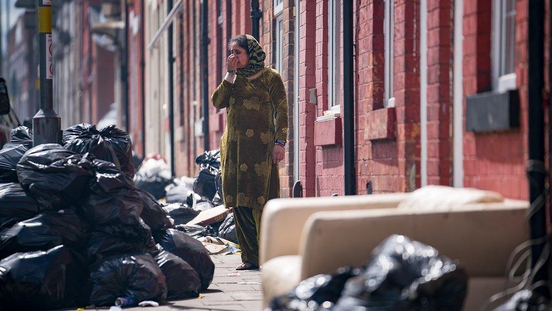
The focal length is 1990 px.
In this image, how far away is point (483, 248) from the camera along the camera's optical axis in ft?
30.8

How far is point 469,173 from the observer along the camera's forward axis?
40.2 feet

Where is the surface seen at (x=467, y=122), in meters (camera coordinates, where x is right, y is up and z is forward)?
(1.18, 0.21, 12.22)

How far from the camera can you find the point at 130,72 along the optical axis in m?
67.7

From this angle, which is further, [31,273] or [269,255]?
[31,273]

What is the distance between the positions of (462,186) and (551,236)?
3335mm

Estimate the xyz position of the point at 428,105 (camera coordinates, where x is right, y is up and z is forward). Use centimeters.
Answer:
(107, 35, 1388)

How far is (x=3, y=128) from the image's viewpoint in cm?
2680

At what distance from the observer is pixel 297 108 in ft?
79.2

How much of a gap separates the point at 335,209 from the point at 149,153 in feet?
153

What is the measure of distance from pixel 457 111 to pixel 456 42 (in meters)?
0.48

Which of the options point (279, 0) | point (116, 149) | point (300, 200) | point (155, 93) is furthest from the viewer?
point (155, 93)

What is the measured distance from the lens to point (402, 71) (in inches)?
587

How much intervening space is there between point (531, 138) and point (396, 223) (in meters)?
0.85

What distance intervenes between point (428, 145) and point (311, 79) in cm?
845

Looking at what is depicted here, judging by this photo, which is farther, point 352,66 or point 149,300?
point 352,66

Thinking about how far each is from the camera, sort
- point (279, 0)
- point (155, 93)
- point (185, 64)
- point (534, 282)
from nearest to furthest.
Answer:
point (534, 282) → point (279, 0) → point (185, 64) → point (155, 93)

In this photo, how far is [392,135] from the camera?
51.2 ft

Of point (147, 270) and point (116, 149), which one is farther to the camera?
point (116, 149)

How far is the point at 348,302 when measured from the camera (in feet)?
27.2

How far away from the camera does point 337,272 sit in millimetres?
8805

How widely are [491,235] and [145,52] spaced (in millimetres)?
48987

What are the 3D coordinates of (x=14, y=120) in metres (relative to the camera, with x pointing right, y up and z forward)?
(-4.18, 0.56, 31.83)
